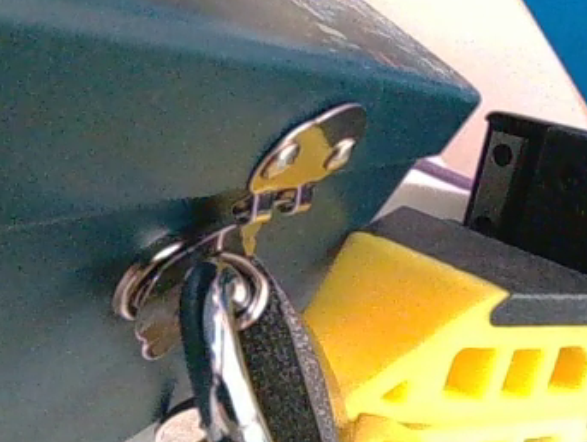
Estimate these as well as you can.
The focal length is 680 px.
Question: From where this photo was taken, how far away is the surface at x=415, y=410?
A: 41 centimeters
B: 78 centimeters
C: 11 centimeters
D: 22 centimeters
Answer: C

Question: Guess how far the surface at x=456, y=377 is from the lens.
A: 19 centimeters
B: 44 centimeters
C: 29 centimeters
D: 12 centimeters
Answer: D

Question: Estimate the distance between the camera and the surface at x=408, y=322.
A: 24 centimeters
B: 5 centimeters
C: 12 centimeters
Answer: C

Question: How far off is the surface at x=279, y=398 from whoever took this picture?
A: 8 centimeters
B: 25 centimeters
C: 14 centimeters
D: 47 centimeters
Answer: A

